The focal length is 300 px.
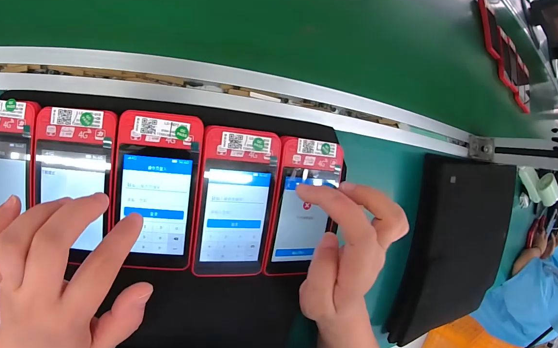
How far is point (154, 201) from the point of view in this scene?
19.9 cm

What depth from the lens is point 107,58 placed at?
0.200m

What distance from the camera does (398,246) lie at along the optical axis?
36.3 centimetres

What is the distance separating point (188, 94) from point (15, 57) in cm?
15.9

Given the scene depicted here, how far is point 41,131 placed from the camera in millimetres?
155

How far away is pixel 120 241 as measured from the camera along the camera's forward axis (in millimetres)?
147

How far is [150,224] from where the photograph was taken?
200 mm

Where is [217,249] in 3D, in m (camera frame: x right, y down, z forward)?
(-0.046, 0.059, 0.223)

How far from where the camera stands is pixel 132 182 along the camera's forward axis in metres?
0.190

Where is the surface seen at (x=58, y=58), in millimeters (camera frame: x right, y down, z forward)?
(-176, -96, 181)

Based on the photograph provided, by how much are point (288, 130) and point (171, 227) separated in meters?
0.124

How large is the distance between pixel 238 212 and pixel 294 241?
60 millimetres

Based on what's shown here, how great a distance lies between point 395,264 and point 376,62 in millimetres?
399

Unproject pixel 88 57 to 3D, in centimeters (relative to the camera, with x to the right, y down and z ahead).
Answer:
(-15.2, -9.7, 19.3)

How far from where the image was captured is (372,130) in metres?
0.316

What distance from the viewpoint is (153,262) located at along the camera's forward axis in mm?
205
